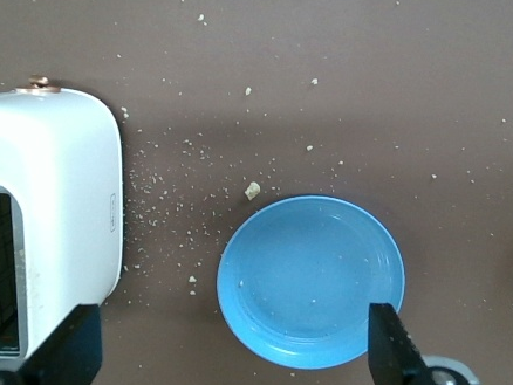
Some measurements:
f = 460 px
- Say someone nudges the toaster seen at column 25, row 160 straight toward the middle of the picture. Would it slide left or right?
- right
- In a selfie-style mirrored version of this photo, is the toaster seen at column 25, row 160 on the right side?
- yes
